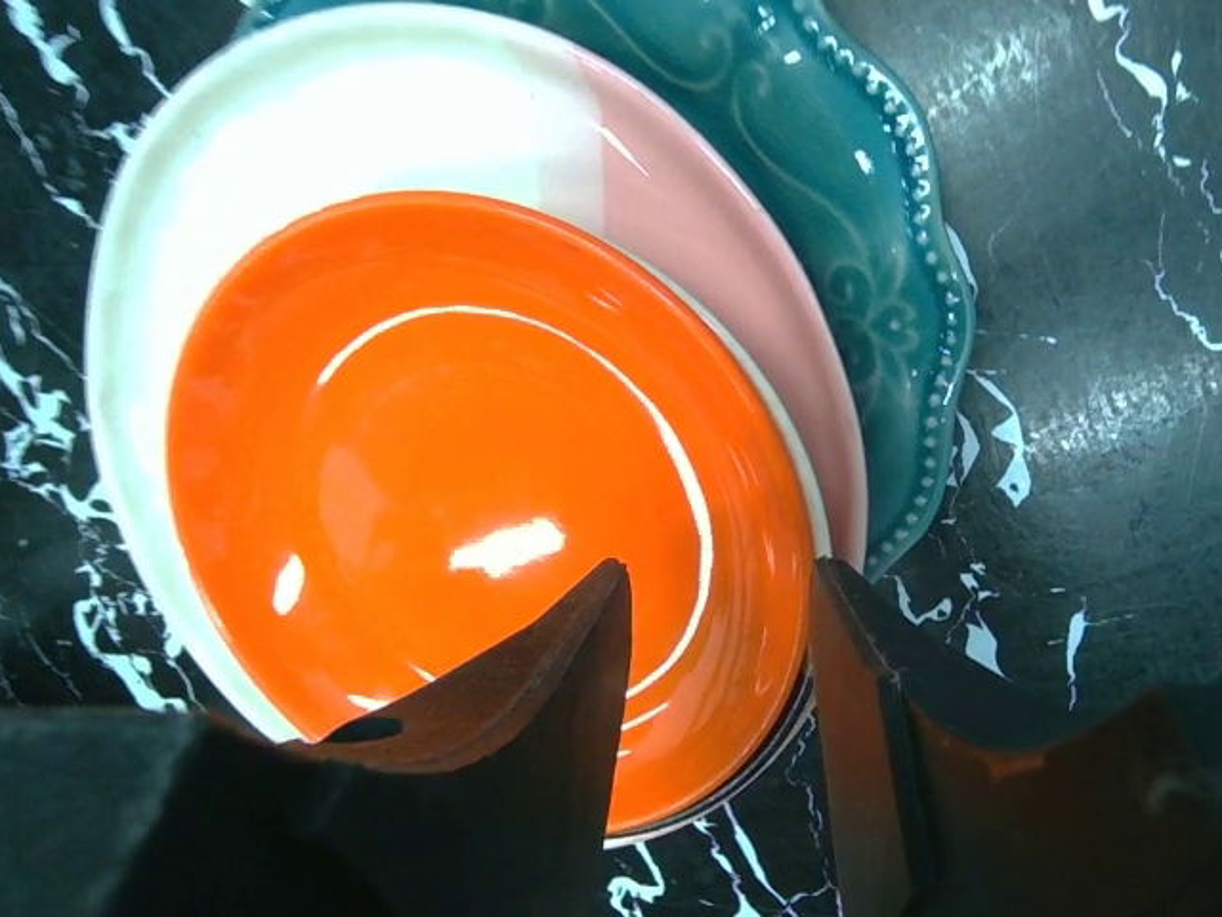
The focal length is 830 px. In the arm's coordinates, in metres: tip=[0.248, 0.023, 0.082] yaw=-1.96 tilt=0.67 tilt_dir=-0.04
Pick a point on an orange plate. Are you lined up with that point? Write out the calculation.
Orange plate: pixel (436, 459)
Where the gripper would land, going straight down: (746, 536)
Gap right in the image: about -0.075 m
Gap up in the image: about 0.010 m
Image right, in the arm's axes = (cos(yaw), sin(yaw)) = (cos(-1.96), sin(-1.96)) = (-0.379, -0.925)
Image up, in the arm's axes = (-sin(yaw), cos(yaw)) = (0.925, -0.379)
Move = gap right * image right + gap up * image up = -0.075 * (-0.379, -0.925) + 0.010 * (0.925, -0.379) = (0.038, 0.066) m
Goal = tip + move = (0.248, 0.023) + (0.038, 0.066) = (0.286, 0.089) m
Distance to move = sqrt(0.038^2 + 0.066^2) = 0.076 m
Lined up (within 0.02 m)? 0.076 >= 0.02, so no
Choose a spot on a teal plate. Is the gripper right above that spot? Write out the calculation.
Teal plate: pixel (818, 172)
Where the gripper would land, going straight down: (746, 536)
Gap right in the image: about 0.008 m
Gap up in the image: about 0.072 m
Image right, in the arm's axes = (cos(yaw), sin(yaw)) = (cos(-1.96), sin(-1.96)) = (-0.379, -0.925)
Image up, in the arm's axes = (-sin(yaw), cos(yaw)) = (0.925, -0.379)
Move = gap right * image right + gap up * image up = 0.008 * (-0.379, -0.925) + 0.072 * (0.925, -0.379) = (0.064, -0.035) m
Goal = tip + move = (0.248, 0.023) + (0.064, -0.035) = (0.312, -0.012) m
Distance to move = sqrt(0.064^2 + (-0.035)^2) = 0.073 m
Lined up (within 0.02 m)? 0.073 >= 0.02, so no
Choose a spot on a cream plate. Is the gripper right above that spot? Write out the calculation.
Cream plate: pixel (359, 115)
Where the gripper would land, going straight down: (746, 536)
Gap right in the image: about -0.087 m
Gap up in the image: about 0.084 m
Image right, in the arm's axes = (cos(yaw), sin(yaw)) = (cos(-1.96), sin(-1.96)) = (-0.379, -0.925)
Image up, in the arm's axes = (-sin(yaw), cos(yaw)) = (0.925, -0.379)
Move = gap right * image right + gap up * image up = -0.087 * (-0.379, -0.925) + 0.084 * (0.925, -0.379) = (0.111, 0.049) m
Goal = tip + move = (0.248, 0.023) + (0.111, 0.049) = (0.359, 0.072) m
Distance to move = sqrt(0.111^2 + 0.049^2) = 0.121 m
Lined up (within 0.02 m)? 0.121 >= 0.02, so no
